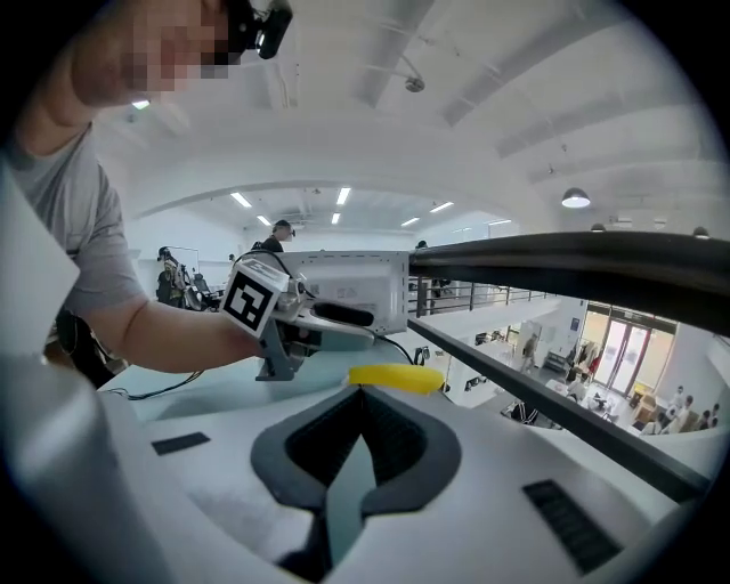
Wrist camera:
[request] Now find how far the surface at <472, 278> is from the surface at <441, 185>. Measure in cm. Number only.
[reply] 295.6
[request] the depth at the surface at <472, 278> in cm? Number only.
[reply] 28.5
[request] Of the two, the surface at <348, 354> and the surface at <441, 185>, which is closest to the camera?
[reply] surface at <348, 354>
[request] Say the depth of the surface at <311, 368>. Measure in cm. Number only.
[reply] 34.8
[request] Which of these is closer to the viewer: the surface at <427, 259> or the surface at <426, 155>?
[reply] surface at <427, 259>
